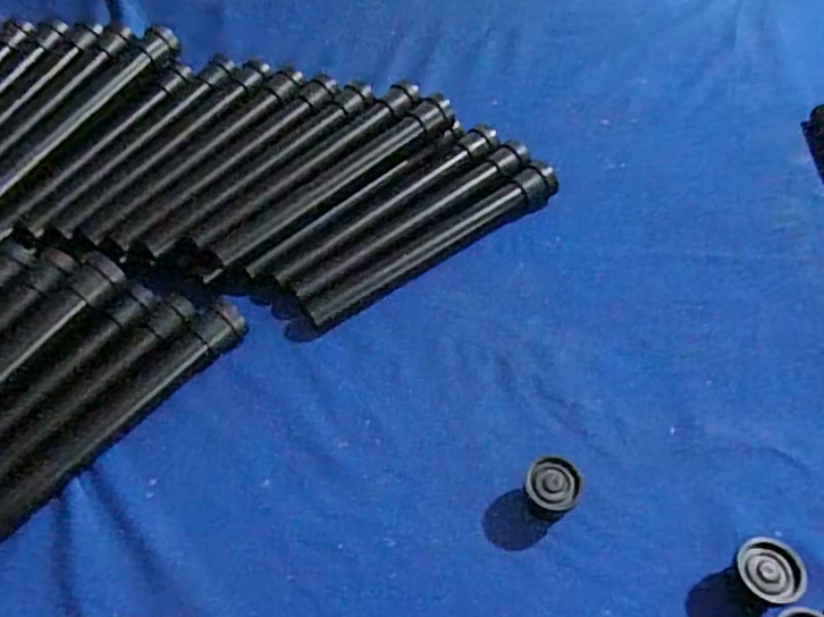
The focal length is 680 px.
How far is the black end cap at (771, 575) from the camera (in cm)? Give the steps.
Edges: (735, 570), (806, 570)
True span ≈ 4.1 cm
Span in pixels = 806 − 735 = 71 px
Depth = focal length × true span / span in pixels = 680 × 4.1 / 71 = 39.3 cm
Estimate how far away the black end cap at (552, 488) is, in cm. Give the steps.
Edges: (552, 456), (552, 520)
True span ≈ 4.1 cm
Span in pixels = 520 − 456 = 64 px
Depth = focal length × true span / span in pixels = 680 × 4.1 / 64 = 43.6 cm
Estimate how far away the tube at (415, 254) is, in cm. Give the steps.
Edges: (313, 323), (554, 173)
True span ≈ 23.5 cm
Span in pixels = √((554 − 313)² + (323 − 173)²) = 284 px
Depth = focal length × true span / span in pixels = 680 × 23.5 / 284 = 56.3 cm
